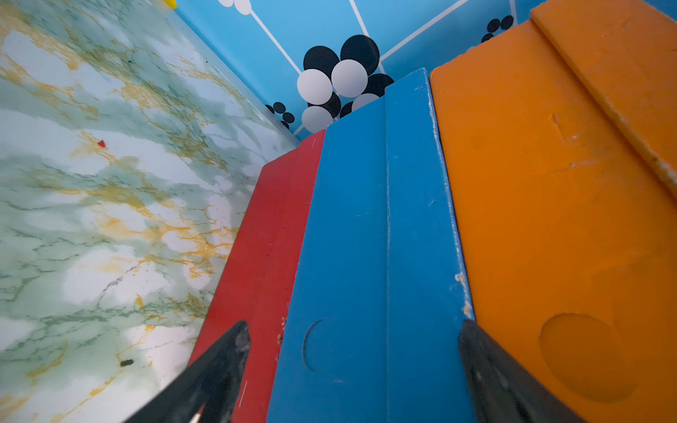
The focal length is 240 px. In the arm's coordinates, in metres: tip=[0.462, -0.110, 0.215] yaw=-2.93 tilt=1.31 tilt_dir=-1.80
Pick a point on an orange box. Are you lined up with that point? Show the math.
Orange box: at (549, 183)
Spot straight below the gripper: (132, 350)
Error right in the picture ~ 0.043 m
Error up in the picture ~ 0.061 m
Picture right, in the arm's axes = (cos(yaw), sin(yaw)) = (cos(-2.93), sin(-2.93)) = (-0.978, -0.210)
Picture up, in the arm's axes = (-sin(yaw), cos(yaw)) = (0.210, -0.978)
Move = error right * picture right + error up * picture up = 0.043 * (-0.978, -0.210) + 0.061 * (0.210, -0.978) = (-0.029, -0.069) m
Target = tip + move = (0.462, -0.110) + (-0.029, -0.069) = (0.433, -0.179) m
Distance to move = sqrt((-0.029)**2 + (-0.069)**2) = 0.075 m
Lined up (within 0.02 m)? 0.075 >= 0.02, so no
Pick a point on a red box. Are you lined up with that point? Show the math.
Red box: at (256, 238)
Spot straight below the gripper: (132, 350)
Error right in the picture ~ 0.055 m
Error up in the picture ~ 0.100 m
Picture right, in the arm's axes = (cos(yaw), sin(yaw)) = (cos(-2.93), sin(-2.93)) = (-0.978, -0.210)
Picture up, in the arm's axes = (-sin(yaw), cos(yaw)) = (0.210, -0.978)
Move = error right * picture right + error up * picture up = 0.055 * (-0.978, -0.210) + 0.100 * (0.210, -0.978) = (-0.033, -0.109) m
Target = tip + move = (0.462, -0.110) + (-0.033, -0.109) = (0.429, -0.219) m
Distance to move = sqrt((-0.033)**2 + (-0.109)**2) = 0.114 m
Lined up (within 0.02 m)? 0.114 >= 0.02, so no
